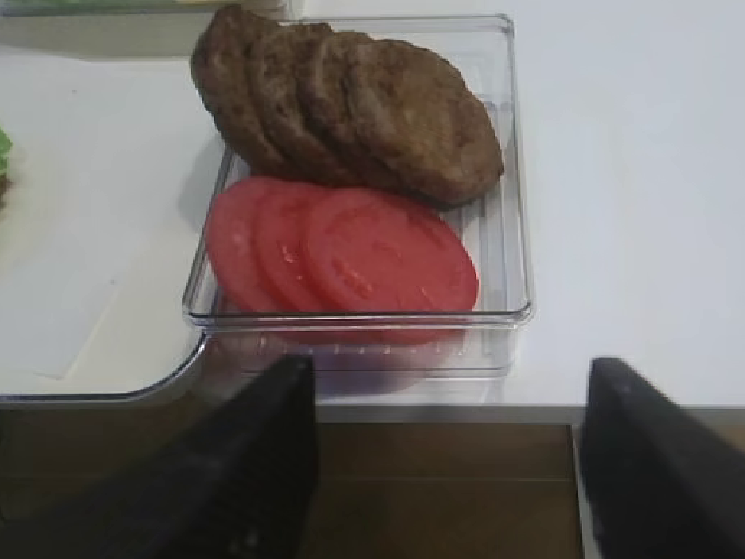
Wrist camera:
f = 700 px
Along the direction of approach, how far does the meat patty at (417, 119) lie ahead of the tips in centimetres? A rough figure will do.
23 centimeters
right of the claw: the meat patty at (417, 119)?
no
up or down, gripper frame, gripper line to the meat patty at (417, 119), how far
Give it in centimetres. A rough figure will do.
1 centimeter up
